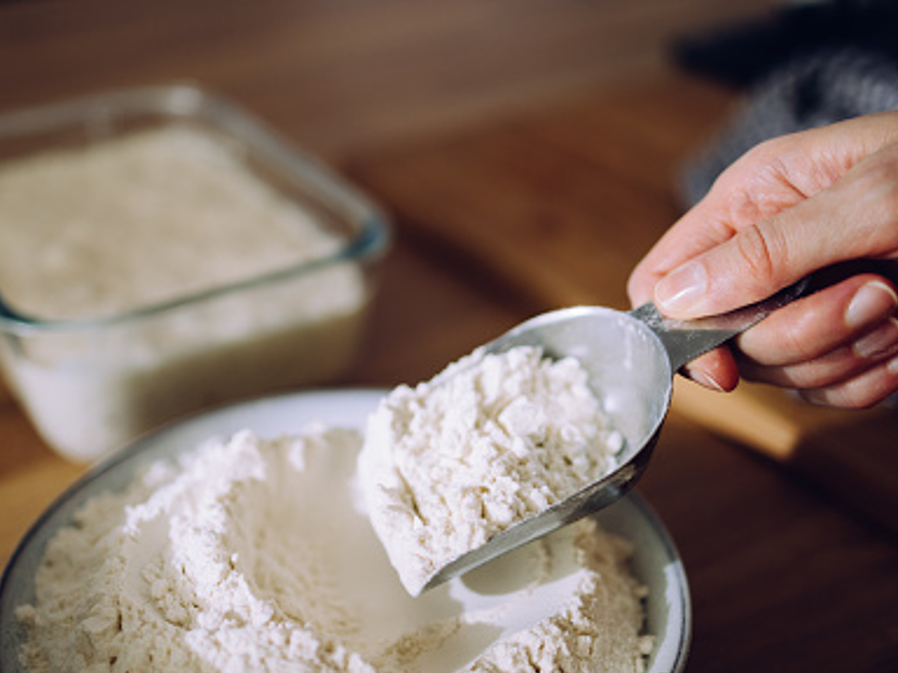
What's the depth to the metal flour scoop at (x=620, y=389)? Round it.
Roughly 41 cm.
